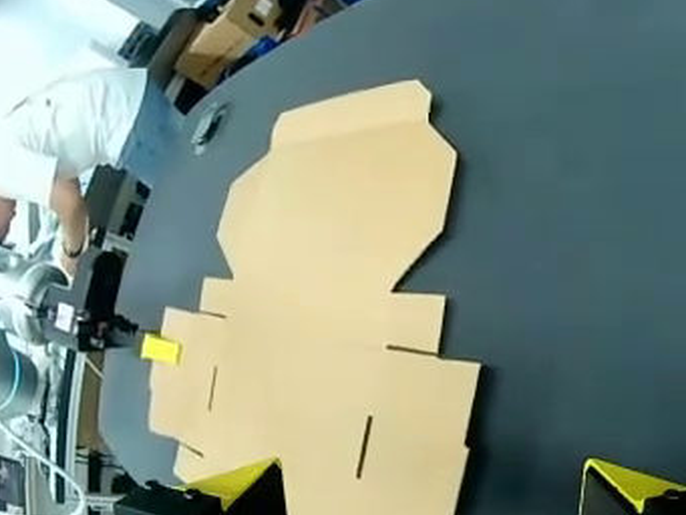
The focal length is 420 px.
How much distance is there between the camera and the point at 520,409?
205mm

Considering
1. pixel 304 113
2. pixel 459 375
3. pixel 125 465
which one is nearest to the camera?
pixel 459 375

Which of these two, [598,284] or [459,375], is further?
[459,375]

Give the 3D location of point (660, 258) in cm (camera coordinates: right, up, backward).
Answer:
(16.7, 0.4, -17.9)

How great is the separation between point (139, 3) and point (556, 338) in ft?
12.666

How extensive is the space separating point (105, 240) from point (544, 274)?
4.780ft

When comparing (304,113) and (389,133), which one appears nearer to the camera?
(389,133)

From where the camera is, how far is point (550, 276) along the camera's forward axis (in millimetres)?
221

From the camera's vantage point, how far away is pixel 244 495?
3.72 inches

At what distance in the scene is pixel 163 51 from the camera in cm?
190.9

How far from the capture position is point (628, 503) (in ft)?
0.190

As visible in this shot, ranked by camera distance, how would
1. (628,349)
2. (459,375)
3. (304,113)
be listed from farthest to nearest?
(304,113) → (459,375) → (628,349)

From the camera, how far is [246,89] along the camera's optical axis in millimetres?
664

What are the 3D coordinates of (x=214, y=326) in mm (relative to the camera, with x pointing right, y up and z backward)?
(-141, -71, -441)

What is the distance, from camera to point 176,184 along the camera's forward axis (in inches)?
28.39

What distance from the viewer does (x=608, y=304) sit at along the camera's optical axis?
19.2cm

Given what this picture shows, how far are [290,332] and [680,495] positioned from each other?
0.319 m

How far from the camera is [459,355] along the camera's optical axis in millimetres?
243

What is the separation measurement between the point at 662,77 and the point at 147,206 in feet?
2.814

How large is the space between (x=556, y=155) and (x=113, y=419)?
733 millimetres

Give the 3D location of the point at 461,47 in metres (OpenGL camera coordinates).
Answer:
(0.100, 0.200, -0.351)

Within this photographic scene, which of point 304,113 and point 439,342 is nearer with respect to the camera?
point 439,342

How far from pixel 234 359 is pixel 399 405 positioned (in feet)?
0.658
